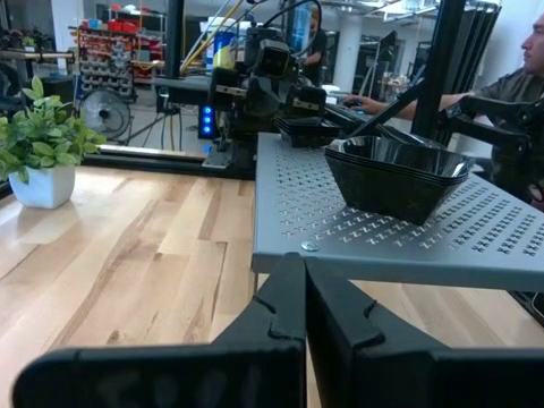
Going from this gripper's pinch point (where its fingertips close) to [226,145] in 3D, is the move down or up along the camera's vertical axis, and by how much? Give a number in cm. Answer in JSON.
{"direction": "up", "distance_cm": 15.4}

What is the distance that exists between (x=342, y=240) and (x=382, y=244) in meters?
0.024

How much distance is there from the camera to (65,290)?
1.418 feet

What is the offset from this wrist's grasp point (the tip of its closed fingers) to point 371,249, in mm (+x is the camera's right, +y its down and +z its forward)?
(46, 6, 99)

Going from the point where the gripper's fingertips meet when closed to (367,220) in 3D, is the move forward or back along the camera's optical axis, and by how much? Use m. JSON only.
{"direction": "forward", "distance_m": 0.140}

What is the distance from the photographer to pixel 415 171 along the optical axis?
0.760ft

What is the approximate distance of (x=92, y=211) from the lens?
61.7 cm

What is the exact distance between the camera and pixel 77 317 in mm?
397

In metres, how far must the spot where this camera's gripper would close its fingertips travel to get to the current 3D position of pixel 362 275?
0.097

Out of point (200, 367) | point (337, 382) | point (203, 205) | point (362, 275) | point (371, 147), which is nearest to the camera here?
point (200, 367)

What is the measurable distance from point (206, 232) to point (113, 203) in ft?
0.650

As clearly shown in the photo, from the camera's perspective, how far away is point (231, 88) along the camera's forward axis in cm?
58.7

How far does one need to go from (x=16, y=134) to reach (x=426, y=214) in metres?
0.582

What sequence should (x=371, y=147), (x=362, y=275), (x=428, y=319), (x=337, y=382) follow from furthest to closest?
(x=428, y=319) → (x=371, y=147) → (x=362, y=275) → (x=337, y=382)

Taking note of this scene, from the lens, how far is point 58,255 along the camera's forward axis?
0.493 metres

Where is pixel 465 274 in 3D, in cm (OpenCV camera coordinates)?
(10.5, 3.9, 19.8)

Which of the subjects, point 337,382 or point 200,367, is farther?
point 337,382

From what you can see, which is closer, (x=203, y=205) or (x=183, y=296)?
(x=183, y=296)

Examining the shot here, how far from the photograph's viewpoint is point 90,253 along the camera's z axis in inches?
19.77

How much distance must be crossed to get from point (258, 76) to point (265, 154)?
0.209 meters

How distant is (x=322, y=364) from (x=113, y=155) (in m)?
0.875

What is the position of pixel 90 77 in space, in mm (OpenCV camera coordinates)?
(-1678, -1164, 3383)

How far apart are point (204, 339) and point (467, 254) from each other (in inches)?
10.91

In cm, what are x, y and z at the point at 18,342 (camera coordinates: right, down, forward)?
(-25.6, 14.0, 36.7)

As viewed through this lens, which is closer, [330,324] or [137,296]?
[330,324]

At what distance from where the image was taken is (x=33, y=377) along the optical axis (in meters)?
0.036

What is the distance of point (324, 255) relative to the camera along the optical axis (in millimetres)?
195
